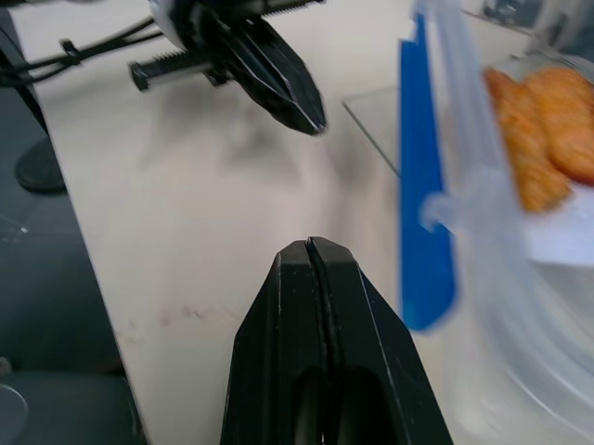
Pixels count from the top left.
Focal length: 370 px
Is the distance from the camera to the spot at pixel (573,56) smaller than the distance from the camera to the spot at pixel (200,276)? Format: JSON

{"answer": false}

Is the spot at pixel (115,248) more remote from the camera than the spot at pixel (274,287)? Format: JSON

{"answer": true}

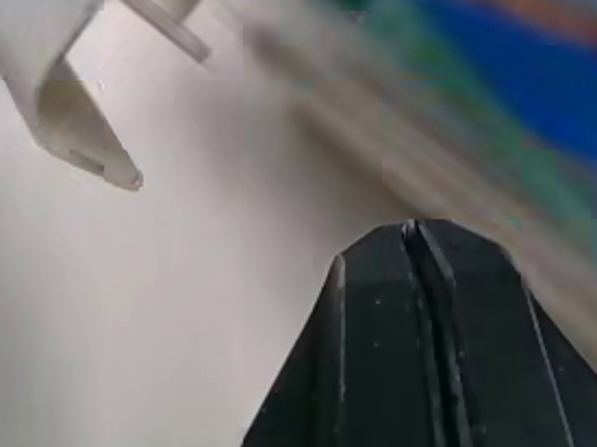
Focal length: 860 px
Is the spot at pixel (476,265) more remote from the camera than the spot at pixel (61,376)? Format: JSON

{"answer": false}

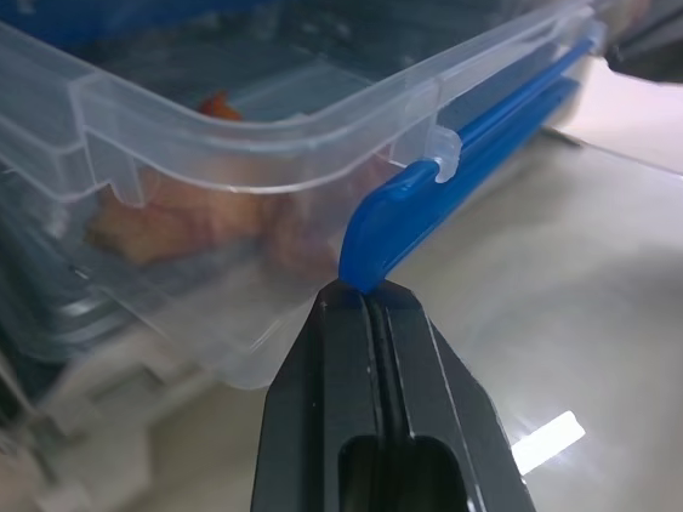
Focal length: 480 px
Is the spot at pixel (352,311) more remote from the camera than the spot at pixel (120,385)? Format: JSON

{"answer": false}

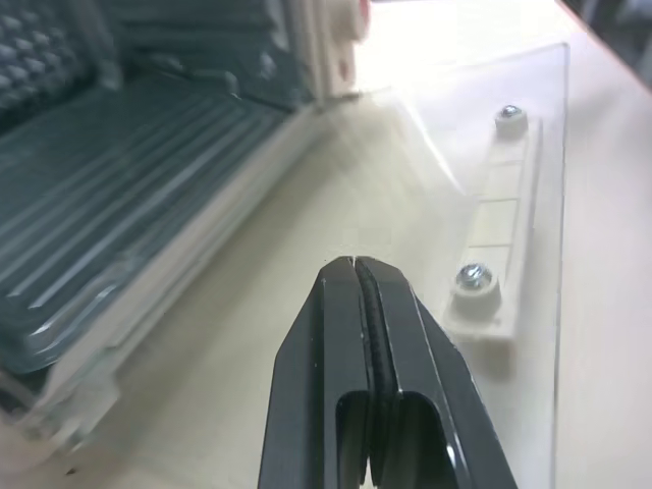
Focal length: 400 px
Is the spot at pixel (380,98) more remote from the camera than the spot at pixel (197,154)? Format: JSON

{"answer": true}

